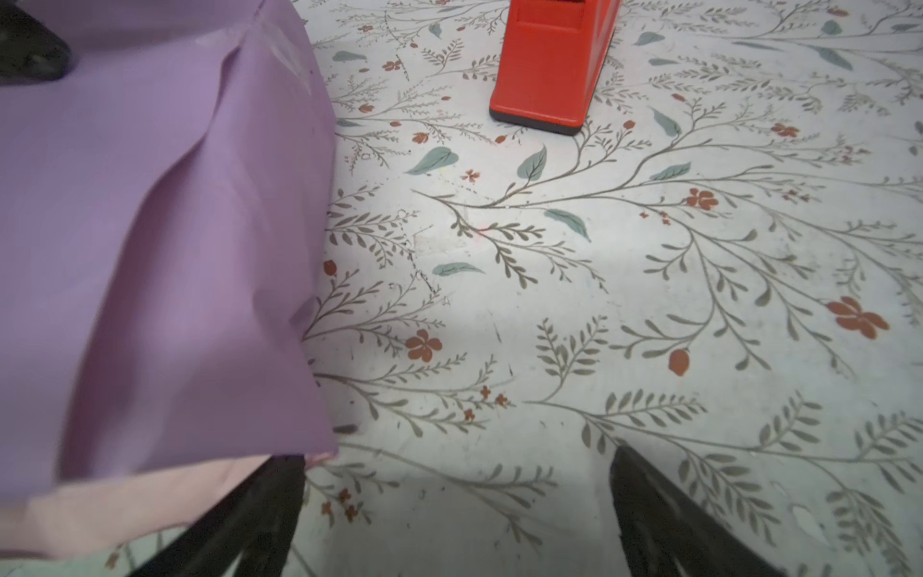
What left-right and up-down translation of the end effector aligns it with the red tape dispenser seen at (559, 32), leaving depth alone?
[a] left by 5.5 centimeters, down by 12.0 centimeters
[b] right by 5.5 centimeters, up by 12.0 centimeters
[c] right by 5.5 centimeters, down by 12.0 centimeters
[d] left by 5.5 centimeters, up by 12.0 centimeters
[b] right by 5.5 centimeters, up by 12.0 centimeters
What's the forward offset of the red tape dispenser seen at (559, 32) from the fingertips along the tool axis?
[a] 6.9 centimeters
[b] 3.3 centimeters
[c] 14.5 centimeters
[c] 14.5 centimeters
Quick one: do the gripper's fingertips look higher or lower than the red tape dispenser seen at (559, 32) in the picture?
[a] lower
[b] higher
[a] lower
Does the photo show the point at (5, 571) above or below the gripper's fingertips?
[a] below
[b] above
[a] below
